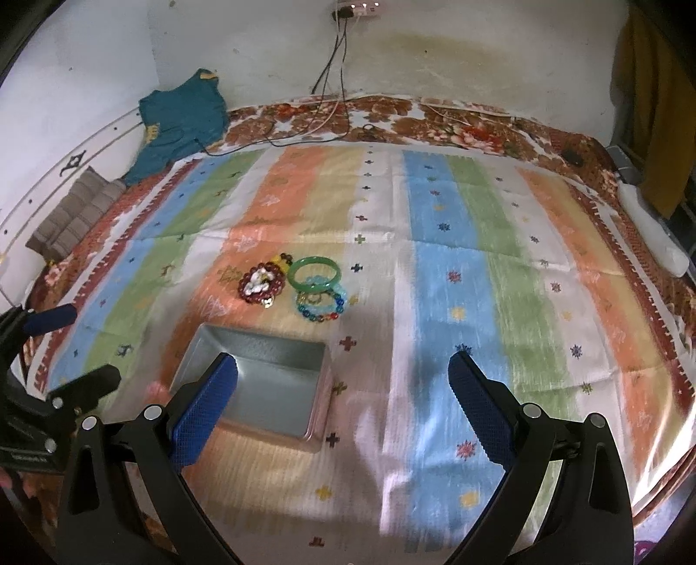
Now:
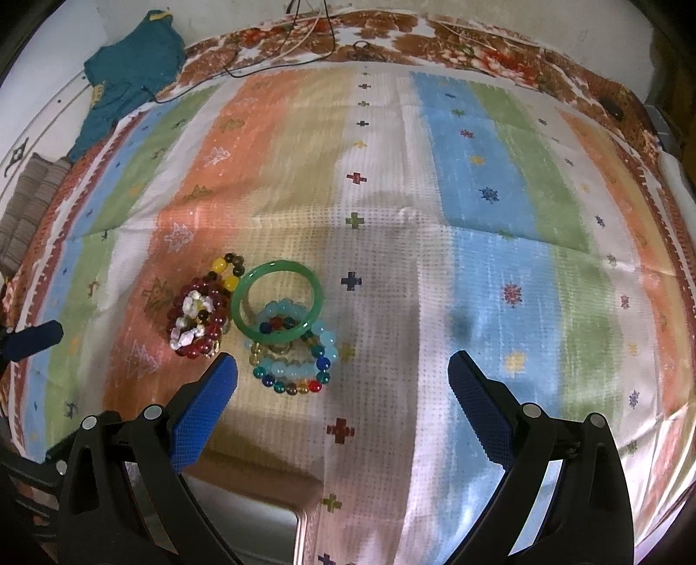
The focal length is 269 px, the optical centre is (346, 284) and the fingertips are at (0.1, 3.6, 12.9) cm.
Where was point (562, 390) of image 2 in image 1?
[499, 334]
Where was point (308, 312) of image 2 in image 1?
[331, 280]
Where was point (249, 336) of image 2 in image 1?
[297, 289]
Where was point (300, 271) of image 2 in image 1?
[327, 263]
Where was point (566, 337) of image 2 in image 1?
[498, 302]
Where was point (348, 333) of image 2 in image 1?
[354, 291]
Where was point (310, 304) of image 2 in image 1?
[332, 277]
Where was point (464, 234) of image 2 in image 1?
[422, 244]
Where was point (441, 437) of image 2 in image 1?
[410, 348]
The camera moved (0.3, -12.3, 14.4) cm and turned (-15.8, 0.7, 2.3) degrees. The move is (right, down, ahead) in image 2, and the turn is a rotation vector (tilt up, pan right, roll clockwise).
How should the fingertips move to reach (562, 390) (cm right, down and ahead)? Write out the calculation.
Match in image 1: (499, 334)
Lens distortion: too large to triangulate
Depth by eye ≈ 16.4 cm
Right of the camera ≈ 19.0 cm
Down from the camera ≈ 9.3 cm
From the fingertips = (right, down, depth) − fingertips = (19.0, 9.3, 16.4) − (0.1, 3.6, 12.9) = (18.9, 5.7, 3.5) cm
Between the fingers? no
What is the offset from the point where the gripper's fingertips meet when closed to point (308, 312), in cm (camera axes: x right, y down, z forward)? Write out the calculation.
Match in image 1: (331, 280)
Lens distortion: small
With the camera's turn undone = (331, 280) rotated by (15.8, -0.7, -2.3) degrees = (325, 204)
Shift in y = 204 − 312 = -108 px
Pixels from centre = 204 − 284 = -80 px
Depth = (focal length × move down − pixels from centre × move ahead) ÷ shift = (269 × (-12.3) − (-80) × 14.4) ÷ (-108) = (-3308.7 − (-1152)) ÷ (-108) = -2156.7 ÷ (-108) = 20.0 cm
Right of the camera = (x − centre x) × depth ÷ focal length = (308 − 346) × 20.0 ÷ 269 = -2.8 cm
Down from the camera = (y − centre y) × depth ÷ focal length = (312 − 284) × 20.0 ÷ 269 = 2.1 cm
From the fingertips = (right, down, depth) − fingertips = (-2.8, 2.1, 20.0) − (0.1, 3.6, 12.9) = (-2.9, -1.5, 7.1) cm
Between the fingers? no
